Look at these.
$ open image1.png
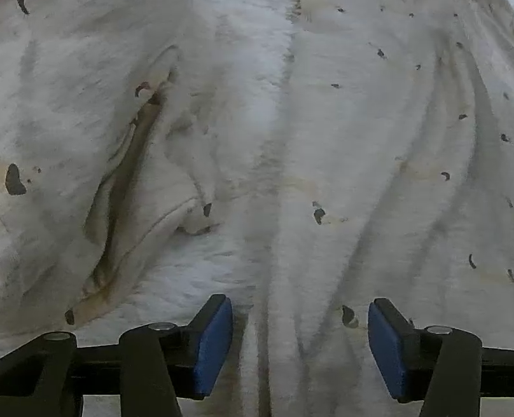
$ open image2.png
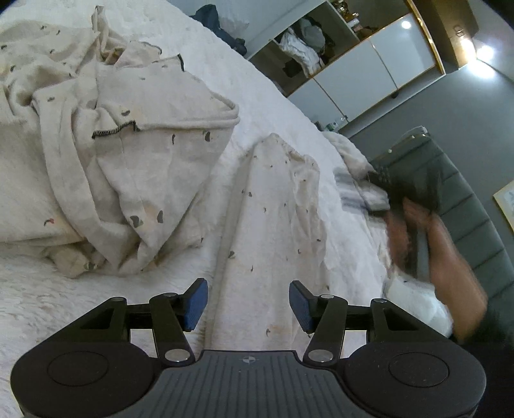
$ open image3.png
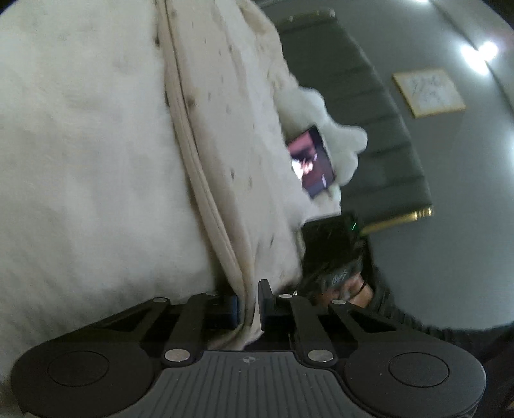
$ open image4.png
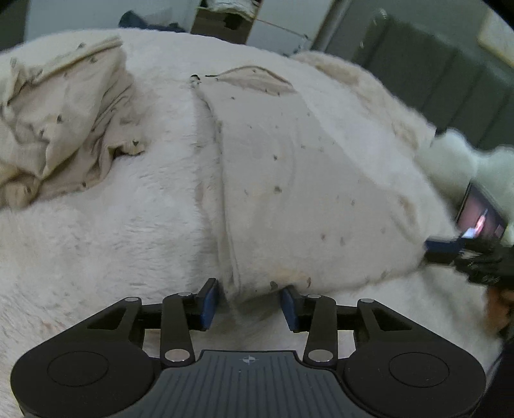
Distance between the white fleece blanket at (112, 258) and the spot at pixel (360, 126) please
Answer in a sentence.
The distance of the white fleece blanket at (112, 258) from the spot at pixel (360, 126) is about 65.5 centimeters.
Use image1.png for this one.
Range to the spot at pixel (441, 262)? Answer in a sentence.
The scene depth at the spot at pixel (441, 262) is 19.5 centimeters.
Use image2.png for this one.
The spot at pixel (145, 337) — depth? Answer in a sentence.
The spot at pixel (145, 337) lies at roughly 14.0 centimeters from the camera.
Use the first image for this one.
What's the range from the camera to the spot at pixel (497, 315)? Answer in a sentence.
From where the picture was taken, the spot at pixel (497, 315) is about 18.6 centimeters away.
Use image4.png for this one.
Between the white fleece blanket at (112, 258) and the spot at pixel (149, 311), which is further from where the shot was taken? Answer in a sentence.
Out of the spot at pixel (149, 311) and the white fleece blanket at (112, 258), the one further from the camera is the white fleece blanket at (112, 258).
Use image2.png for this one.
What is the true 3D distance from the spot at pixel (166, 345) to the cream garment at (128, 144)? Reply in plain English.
Straight-line distance, the spot at pixel (166, 345) to the cream garment at (128, 144): 11.8 centimeters.
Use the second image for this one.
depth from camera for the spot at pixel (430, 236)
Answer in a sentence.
The image puts the spot at pixel (430, 236) at a depth of 25.7 centimeters.
